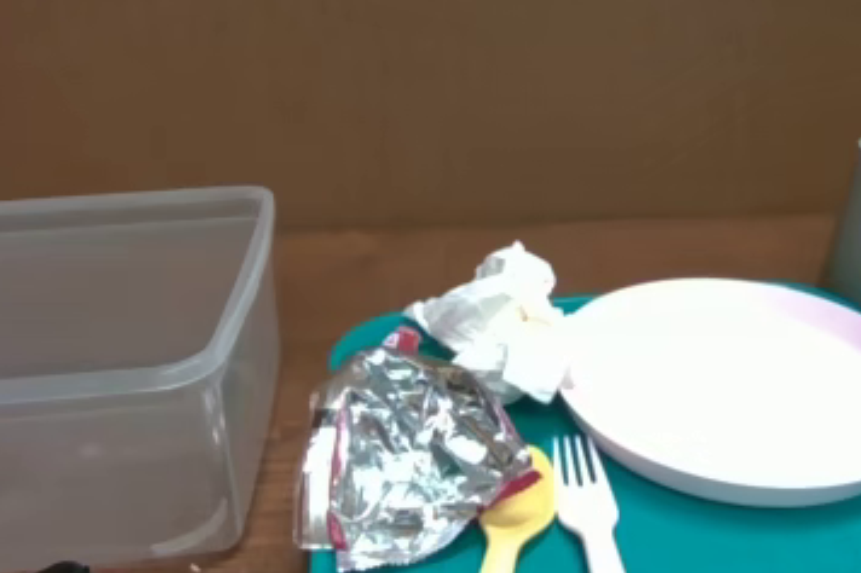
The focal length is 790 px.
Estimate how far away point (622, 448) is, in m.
0.345
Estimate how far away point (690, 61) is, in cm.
56.3
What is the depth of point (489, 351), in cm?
36.2
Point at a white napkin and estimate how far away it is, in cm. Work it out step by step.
Position in the image: (494, 317)
Endpoints: (470, 283), (565, 373)
Size in pixels = sqrt((565 - 470)**2 + (373 - 283)**2) = 131 px
Actual size ~ 6.7 cm
Distance from the camera = focal length * actual size / size in pixels = 790 * 6.7 / 131 = 40.4 cm
